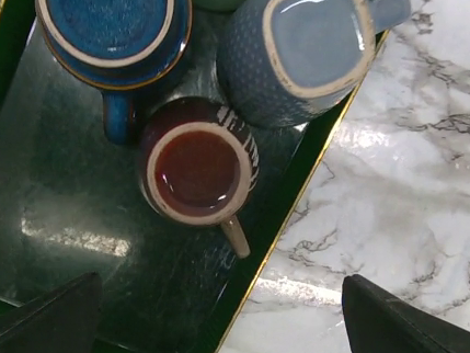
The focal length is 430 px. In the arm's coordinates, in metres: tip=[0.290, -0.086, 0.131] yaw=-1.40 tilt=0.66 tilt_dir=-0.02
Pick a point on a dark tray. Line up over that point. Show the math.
Dark tray: pixel (34, 205)
Where the gripper would land: (201, 218)
Gap right in the image: about -0.099 m
Gap up in the image: about 0.011 m
Image right, in the arm's axes = (cos(yaw), sin(yaw)) = (cos(-1.40), sin(-1.40)) = (0.170, -0.985)
Image up, in the arm's axes = (-sin(yaw), cos(yaw)) = (0.985, 0.170)
Move = gap right * image right + gap up * image up = -0.099 * (0.170, -0.985) + 0.011 * (0.985, 0.170) = (-0.006, 0.099) m
New position = tip + move = (0.290, -0.086) + (-0.006, 0.099) = (0.284, 0.013) m
Distance to move = sqrt((-0.006)^2 + 0.099^2) = 0.099 m
Already lined up (within 0.02 m)? 0.099 >= 0.02, so no
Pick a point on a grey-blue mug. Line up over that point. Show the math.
Grey-blue mug: pixel (297, 45)
Where the gripper would land: (201, 218)
Gap right in the image: about 0.034 m
Gap up in the image: about 0.083 m
Image right, in the arm's axes = (cos(yaw), sin(yaw)) = (cos(-1.40), sin(-1.40)) = (0.170, -0.985)
Image up, in the arm's axes = (-sin(yaw), cos(yaw)) = (0.985, 0.170)
Move = gap right * image right + gap up * image up = 0.034 * (0.170, -0.985) + 0.083 * (0.985, 0.170) = (0.088, -0.019) m
New position = tip + move = (0.290, -0.086) + (0.088, -0.019) = (0.378, -0.105) m
Distance to move = sqrt(0.088^2 + (-0.019)^2) = 0.090 m
Already lined up (within 0.02 m)? 0.090 >= 0.02, so no
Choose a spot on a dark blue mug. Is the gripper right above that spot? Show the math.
Dark blue mug: pixel (115, 21)
Where the gripper would land: (201, 218)
Gap right in the image: about -0.035 m
Gap up in the image: about 0.093 m
Image right, in the arm's axes = (cos(yaw), sin(yaw)) = (cos(-1.40), sin(-1.40)) = (0.170, -0.985)
Image up, in the arm's axes = (-sin(yaw), cos(yaw)) = (0.985, 0.170)
Move = gap right * image right + gap up * image up = -0.035 * (0.170, -0.985) + 0.093 * (0.985, 0.170) = (0.086, 0.050) m
New position = tip + move = (0.290, -0.086) + (0.086, 0.050) = (0.376, -0.036) m
Distance to move = sqrt(0.086^2 + 0.050^2) = 0.099 m
Lined up (within 0.02 m)? 0.099 >= 0.02, so no
